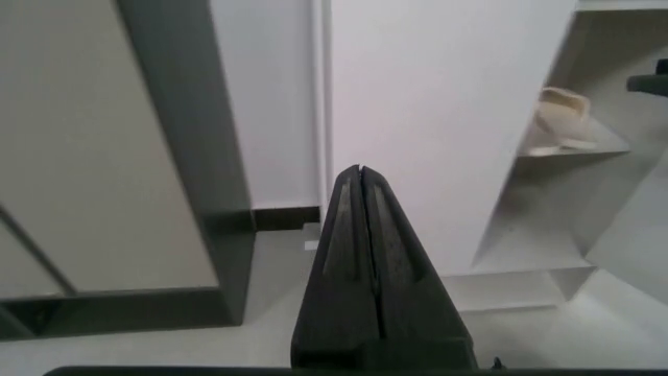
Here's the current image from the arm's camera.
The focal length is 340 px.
Input: Is the spot at (34, 17) or is the spot at (476, 126) the farther one from the camera?
Output: The spot at (476, 126).
Input: Judging from the image, how far is the spot at (197, 310) from the spot at (476, 126)? Roughly is fine.
Output: 21 inches.
Input: Which is further into the scene, the spot at (309, 229) or the spot at (77, 190)?
Output: The spot at (309, 229).
